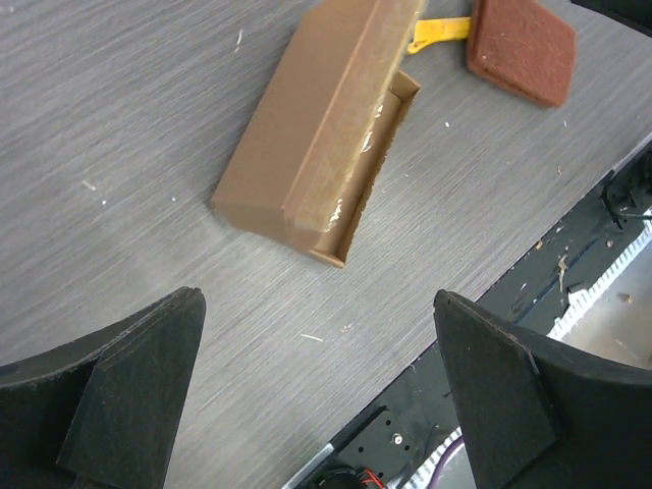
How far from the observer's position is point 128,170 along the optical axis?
0.341m

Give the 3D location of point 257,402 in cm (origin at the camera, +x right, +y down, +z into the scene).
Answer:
(-6.7, 15.1, 38.5)

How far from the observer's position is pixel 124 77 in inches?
13.30

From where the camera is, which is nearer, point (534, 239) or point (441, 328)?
point (441, 328)

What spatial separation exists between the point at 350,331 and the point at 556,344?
13.15 inches

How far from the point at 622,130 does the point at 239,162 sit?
0.546 m

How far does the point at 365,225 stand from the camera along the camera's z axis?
420 millimetres

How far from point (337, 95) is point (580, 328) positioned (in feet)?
1.585

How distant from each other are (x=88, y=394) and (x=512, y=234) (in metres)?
0.499

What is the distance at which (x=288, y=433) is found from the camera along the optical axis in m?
0.397

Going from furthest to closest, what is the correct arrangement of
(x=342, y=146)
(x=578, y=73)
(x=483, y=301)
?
(x=578, y=73) → (x=483, y=301) → (x=342, y=146)

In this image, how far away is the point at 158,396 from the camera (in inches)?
4.24

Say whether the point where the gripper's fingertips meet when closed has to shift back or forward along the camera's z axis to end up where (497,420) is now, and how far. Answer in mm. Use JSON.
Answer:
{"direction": "back", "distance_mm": 54}

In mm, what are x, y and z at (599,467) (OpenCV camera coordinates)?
(44, 36, 64)

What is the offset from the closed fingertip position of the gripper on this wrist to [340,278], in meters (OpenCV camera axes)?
(0.018, 0.014, 0.263)

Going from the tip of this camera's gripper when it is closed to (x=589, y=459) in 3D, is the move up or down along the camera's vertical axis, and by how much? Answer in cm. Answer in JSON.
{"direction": "down", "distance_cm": 1.7}

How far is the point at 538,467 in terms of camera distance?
0.079 m

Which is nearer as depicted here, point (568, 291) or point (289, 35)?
point (289, 35)

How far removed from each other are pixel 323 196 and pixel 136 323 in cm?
16.1

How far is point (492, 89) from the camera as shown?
1.554 feet

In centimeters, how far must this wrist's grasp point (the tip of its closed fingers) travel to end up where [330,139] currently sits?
12.9

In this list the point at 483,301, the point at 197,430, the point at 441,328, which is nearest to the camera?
the point at 441,328

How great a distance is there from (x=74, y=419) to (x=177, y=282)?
0.299 meters

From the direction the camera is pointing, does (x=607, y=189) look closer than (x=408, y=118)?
No

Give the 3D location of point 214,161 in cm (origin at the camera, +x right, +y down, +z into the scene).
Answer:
(-10.3, -7.8, 36.5)

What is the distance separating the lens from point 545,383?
7.5 centimetres

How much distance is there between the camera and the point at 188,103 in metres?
0.356
